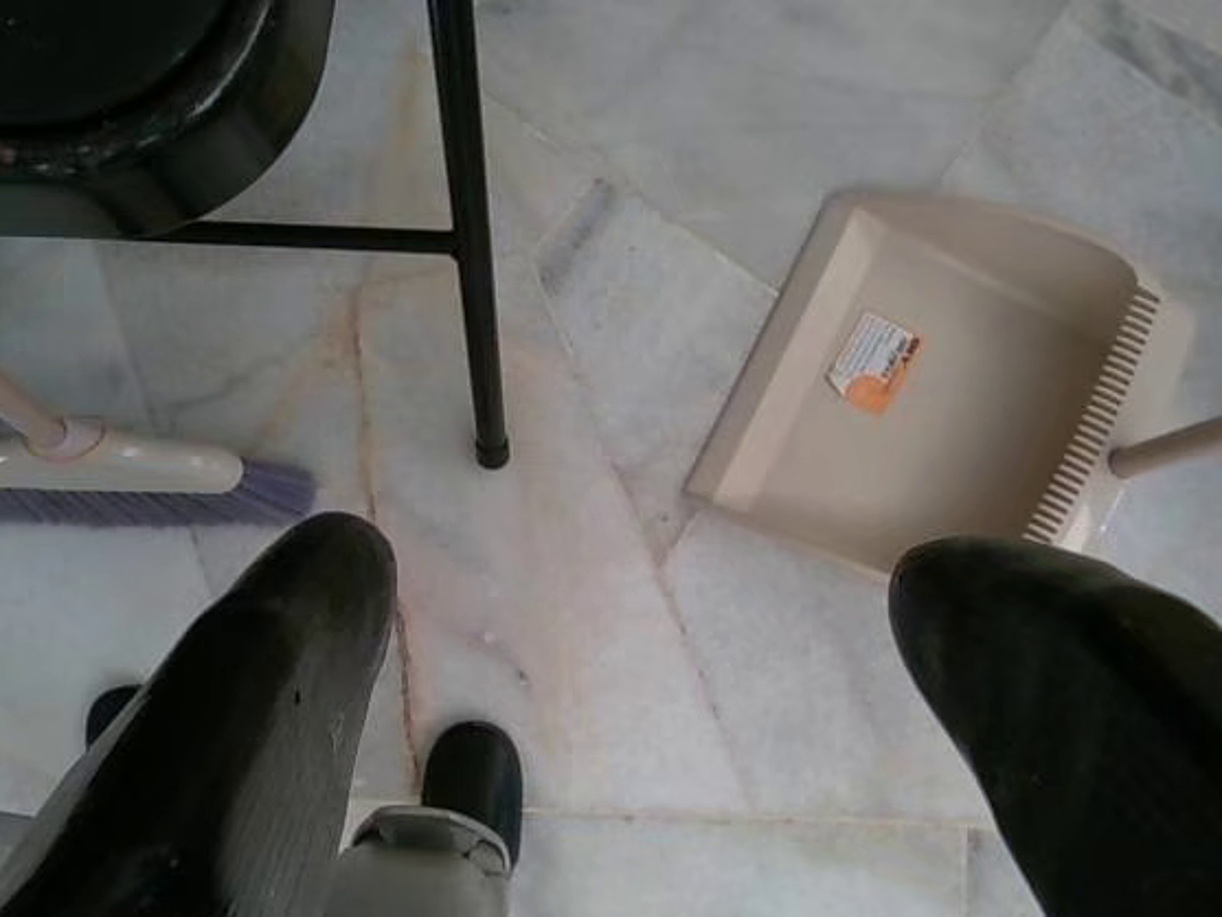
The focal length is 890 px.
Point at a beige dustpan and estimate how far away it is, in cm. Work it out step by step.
Position in the image: (937, 374)
Opposite edges: (772, 309), (1121, 480)
Size in pixels = sqrt((1121 - 772)^2 + (480 - 309)^2) = 389 px
Actual size: about 25.2 cm
Depth = focal length * actual size / size in pixels = 890 * 25.2 / 389 = 57.7 cm
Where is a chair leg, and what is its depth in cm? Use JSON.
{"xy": [470, 244], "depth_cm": 48.6}
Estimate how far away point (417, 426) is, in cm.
67.4
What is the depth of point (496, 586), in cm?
66.0
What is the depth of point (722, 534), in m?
0.649
